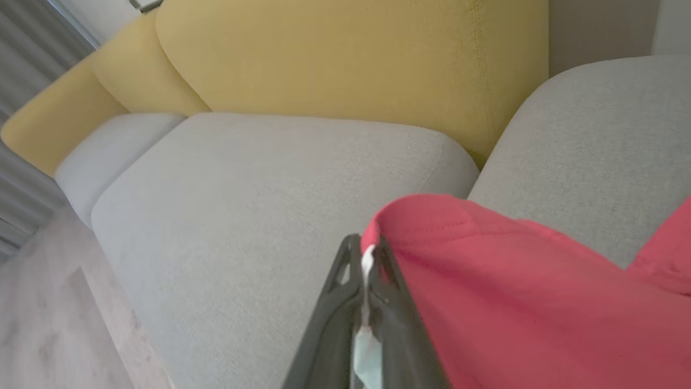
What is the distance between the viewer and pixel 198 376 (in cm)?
38.2

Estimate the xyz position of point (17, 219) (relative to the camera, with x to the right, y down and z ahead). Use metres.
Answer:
(-2.468, 0.186, 2.347)

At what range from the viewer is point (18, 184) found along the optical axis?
2338 mm

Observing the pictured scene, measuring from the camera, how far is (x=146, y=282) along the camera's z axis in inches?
22.32

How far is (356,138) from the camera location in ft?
1.880

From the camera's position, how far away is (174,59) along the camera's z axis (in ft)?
3.628

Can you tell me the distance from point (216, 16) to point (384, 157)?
0.601 m

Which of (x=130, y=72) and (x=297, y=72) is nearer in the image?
(x=297, y=72)

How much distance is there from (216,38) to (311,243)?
0.688 m

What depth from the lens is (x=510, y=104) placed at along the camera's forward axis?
53.4 cm

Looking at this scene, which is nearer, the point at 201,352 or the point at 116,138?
the point at 201,352

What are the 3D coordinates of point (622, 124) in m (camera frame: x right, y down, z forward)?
(0.300, -0.077, 0.317)

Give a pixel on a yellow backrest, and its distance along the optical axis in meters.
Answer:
(350, 46), 0.579 meters

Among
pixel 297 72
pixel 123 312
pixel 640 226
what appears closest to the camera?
pixel 640 226

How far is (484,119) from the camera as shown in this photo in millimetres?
541

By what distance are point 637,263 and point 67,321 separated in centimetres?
184.4

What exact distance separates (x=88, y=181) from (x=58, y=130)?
967mm

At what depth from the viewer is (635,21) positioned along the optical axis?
54.4 centimetres
